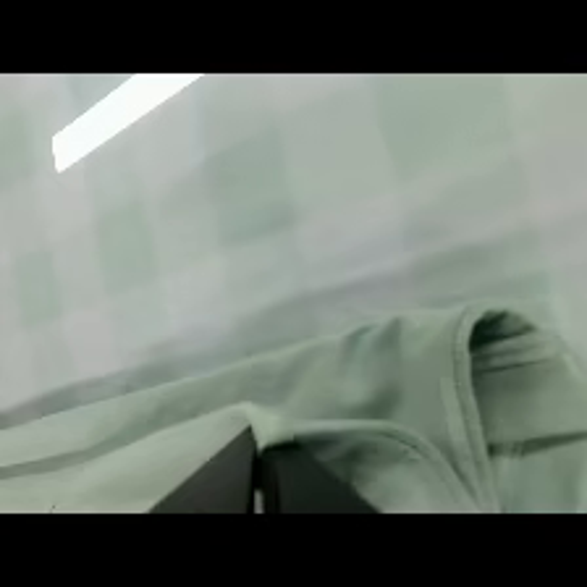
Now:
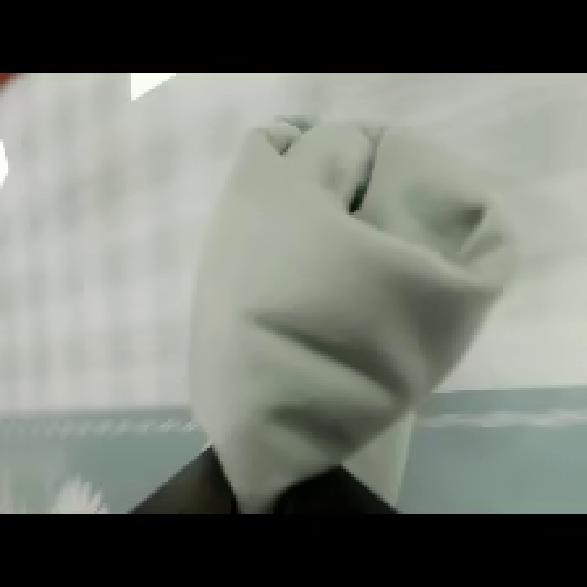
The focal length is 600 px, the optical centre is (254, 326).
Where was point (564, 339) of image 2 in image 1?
out of view
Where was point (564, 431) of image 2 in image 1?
out of view
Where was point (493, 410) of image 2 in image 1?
out of view
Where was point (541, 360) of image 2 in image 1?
out of view
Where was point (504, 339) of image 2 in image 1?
out of view
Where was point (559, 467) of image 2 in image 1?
out of view
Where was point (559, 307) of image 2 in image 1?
out of view
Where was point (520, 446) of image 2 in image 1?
out of view
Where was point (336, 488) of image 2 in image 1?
on the gripper
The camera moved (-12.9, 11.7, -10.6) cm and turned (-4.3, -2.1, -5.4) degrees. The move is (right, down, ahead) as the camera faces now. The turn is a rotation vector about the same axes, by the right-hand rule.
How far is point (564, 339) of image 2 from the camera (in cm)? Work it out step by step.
In image 1: out of view, so can't triangulate
Depth by eye: about 34.4 cm
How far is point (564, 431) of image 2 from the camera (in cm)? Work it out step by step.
In image 1: out of view, so can't triangulate
Depth by eye: about 34.8 cm
